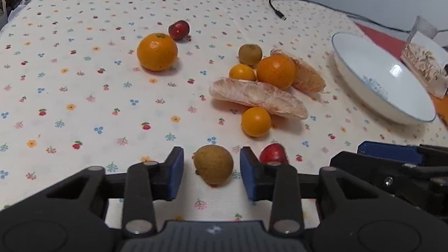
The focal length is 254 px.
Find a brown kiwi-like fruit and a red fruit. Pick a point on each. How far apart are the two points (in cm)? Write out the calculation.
Brown kiwi-like fruit: at (213, 165), depth ≈ 16.2 cm
Red fruit: at (273, 153), depth ≈ 17.8 cm
Gap in the image plane ≈ 4.3 cm
Depth gap = 17.8 − 16.2 = 1.6 cm
Straight-line distance = √(gap in the image plane² + depth gap²) = √(4.3² + 1.6²) = 4.6 cm
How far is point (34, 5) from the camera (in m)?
0.30
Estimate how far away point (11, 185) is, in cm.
12.2
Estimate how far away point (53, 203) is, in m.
0.06
